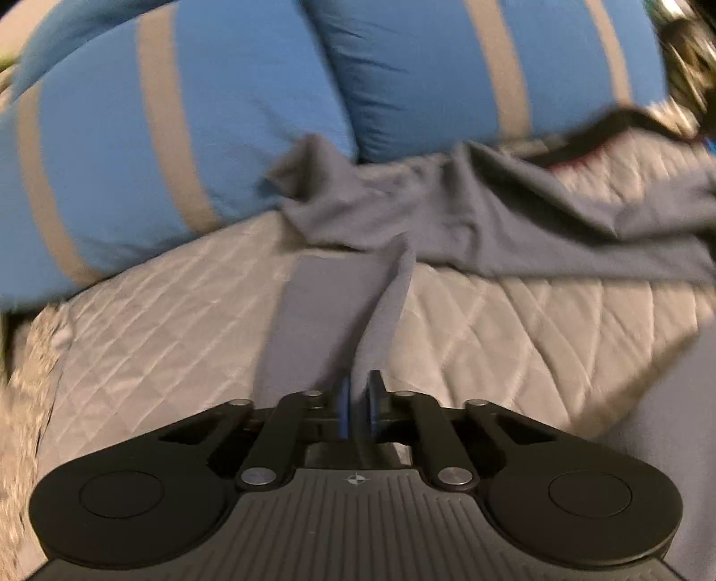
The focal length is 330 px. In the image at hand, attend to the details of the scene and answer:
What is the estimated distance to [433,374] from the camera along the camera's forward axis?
0.186 meters

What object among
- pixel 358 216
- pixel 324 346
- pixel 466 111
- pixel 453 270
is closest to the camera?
pixel 324 346

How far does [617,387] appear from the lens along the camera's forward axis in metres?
0.149

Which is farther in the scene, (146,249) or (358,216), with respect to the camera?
(146,249)

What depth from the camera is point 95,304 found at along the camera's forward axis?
35.3 centimetres

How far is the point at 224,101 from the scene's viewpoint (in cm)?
29.1

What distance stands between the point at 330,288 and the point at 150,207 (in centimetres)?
25.8

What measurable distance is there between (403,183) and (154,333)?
286mm

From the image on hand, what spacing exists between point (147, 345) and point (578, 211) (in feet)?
1.340

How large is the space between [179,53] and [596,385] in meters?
0.487

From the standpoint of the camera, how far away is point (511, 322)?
20.3 centimetres

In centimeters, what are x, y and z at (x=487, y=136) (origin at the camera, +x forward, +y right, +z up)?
(35.1, 16.3, 20.3)

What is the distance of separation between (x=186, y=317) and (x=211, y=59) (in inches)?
11.20

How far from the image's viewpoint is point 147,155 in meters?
0.293

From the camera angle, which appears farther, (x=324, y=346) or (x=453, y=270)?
(x=453, y=270)

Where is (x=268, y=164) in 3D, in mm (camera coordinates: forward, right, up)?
(332, -94, 150)

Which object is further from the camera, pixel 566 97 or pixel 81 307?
pixel 81 307

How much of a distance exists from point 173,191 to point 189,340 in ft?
0.588

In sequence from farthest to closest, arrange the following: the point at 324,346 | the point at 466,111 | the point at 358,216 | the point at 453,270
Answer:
the point at 466,111 > the point at 358,216 > the point at 453,270 > the point at 324,346

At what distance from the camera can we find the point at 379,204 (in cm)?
28.2

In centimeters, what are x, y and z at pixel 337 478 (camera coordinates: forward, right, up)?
(6.1, -0.4, -3.6)

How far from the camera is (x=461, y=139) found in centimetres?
35.2

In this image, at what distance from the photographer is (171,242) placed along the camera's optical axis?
0.365 m
